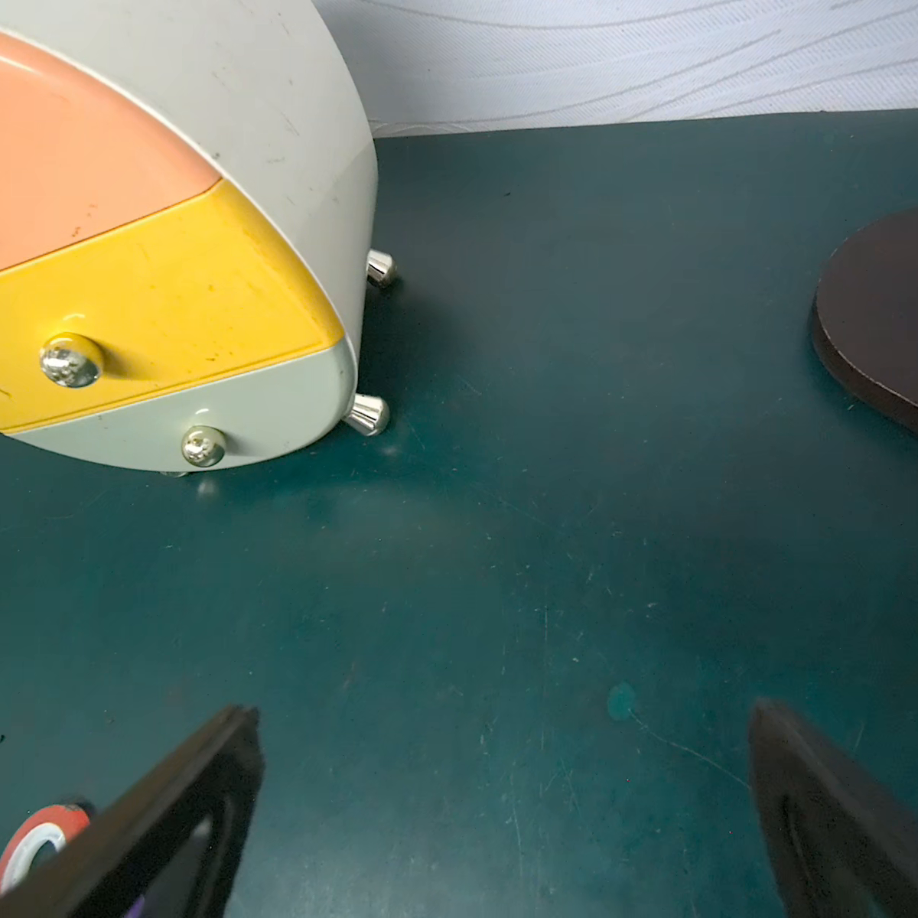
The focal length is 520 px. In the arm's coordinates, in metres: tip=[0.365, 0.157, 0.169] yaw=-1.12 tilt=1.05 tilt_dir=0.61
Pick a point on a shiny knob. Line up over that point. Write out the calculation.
Shiny knob: pixel (70, 358)
Going straight down, the gripper lands at: (595, 780)
Gap right in the image ≈ -0.186 m
Gap up in the image ≈ 0.137 m
Image right, in the arm's axes = (cos(yaw), sin(yaw)) = (cos(-1.12), sin(-1.12)) = (0.436, -0.900)
Image up, in the arm's axes = (-sin(yaw), cos(yaw)) = (0.900, 0.436)
Move = gap right · image right + gap up · image up = -0.186 · (0.436, -0.900) + 0.137 · (0.900, 0.436) = (0.042, 0.227) m
New position = tip + move = (0.365, 0.157) + (0.042, 0.227) = (0.407, 0.384) m
Distance to move = √(0.042² + 0.227²) = 0.231 m
Lined up before moving (within 0.02 m)? 0.231 ≥ 0.02, so no
